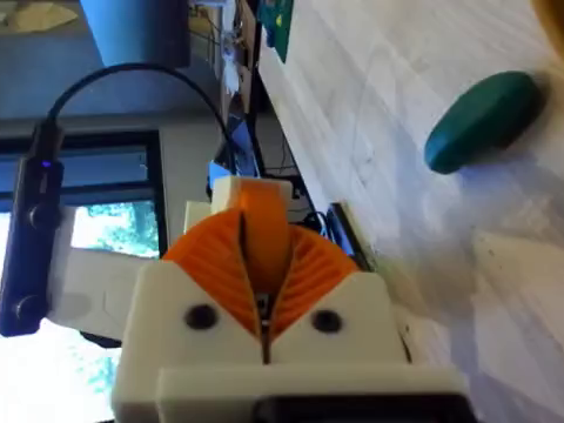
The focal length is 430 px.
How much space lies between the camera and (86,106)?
12.123 ft

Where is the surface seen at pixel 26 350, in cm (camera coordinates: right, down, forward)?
(-158.5, 86.5, 258.9)

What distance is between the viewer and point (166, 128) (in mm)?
3904

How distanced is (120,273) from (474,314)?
0.807ft

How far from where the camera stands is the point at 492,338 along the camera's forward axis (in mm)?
289

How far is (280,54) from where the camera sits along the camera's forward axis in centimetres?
78.1

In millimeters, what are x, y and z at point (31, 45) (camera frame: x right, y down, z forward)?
(-1855, -1231, 3058)

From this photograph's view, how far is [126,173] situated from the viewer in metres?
3.662

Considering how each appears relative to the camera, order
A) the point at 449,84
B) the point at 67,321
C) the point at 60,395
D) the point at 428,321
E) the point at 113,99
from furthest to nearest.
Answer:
the point at 113,99 → the point at 60,395 → the point at 428,321 → the point at 449,84 → the point at 67,321

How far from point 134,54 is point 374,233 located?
55.61 inches

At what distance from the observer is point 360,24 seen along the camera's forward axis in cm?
45.5

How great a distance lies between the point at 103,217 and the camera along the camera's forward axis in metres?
3.417

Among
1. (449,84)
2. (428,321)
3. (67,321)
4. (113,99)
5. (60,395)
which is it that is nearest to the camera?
(67,321)

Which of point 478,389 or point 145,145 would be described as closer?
point 478,389

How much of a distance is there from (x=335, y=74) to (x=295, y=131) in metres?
0.188

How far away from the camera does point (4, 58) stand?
10.086ft

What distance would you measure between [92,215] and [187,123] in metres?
1.216

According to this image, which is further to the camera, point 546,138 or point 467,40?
point 467,40

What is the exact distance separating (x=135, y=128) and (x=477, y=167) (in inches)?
154.26

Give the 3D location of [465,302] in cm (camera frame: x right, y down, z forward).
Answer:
(13.0, 6.5, 31.4)

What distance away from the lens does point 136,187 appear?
3.616 m

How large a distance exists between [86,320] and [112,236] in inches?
130.10

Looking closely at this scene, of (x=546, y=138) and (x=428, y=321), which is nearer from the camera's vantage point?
(x=546, y=138)
